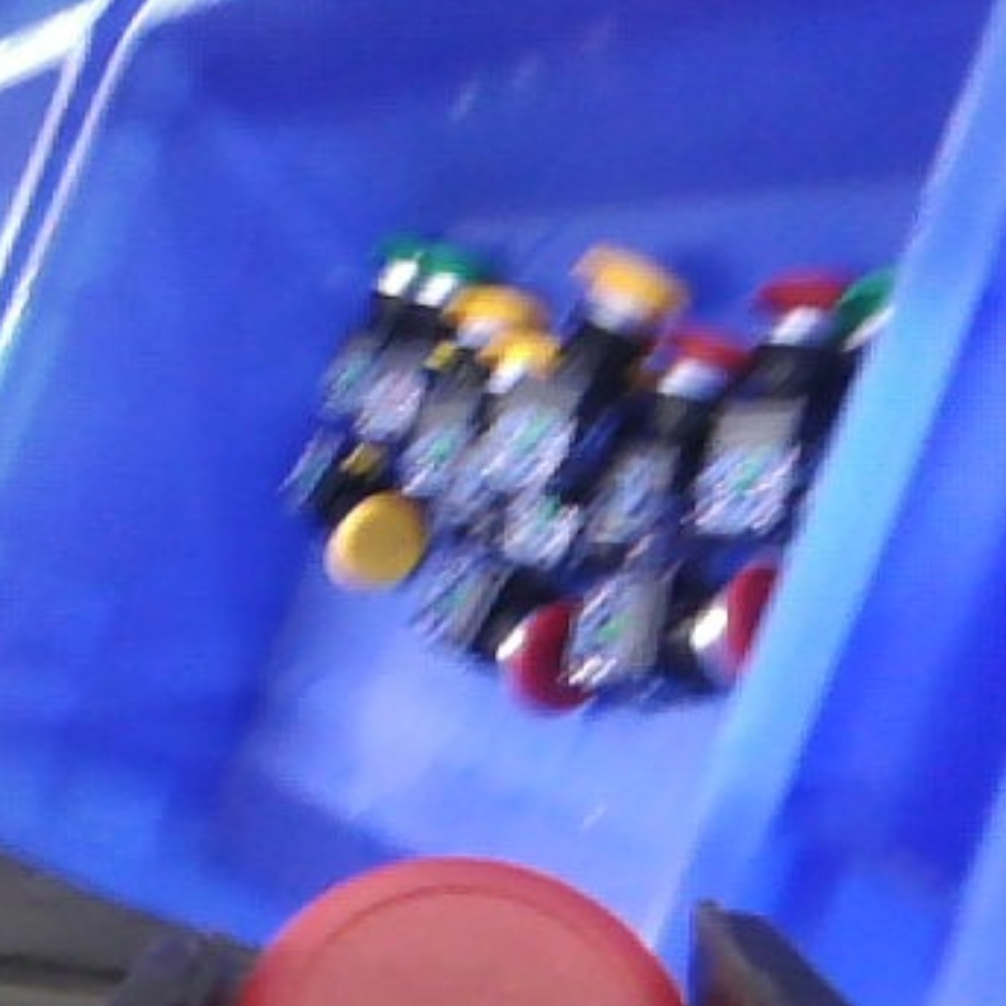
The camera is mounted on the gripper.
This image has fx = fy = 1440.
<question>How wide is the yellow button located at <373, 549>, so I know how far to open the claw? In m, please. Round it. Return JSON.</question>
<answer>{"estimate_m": 0.04}</answer>
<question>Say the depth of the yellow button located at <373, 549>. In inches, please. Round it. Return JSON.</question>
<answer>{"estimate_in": 23}</answer>
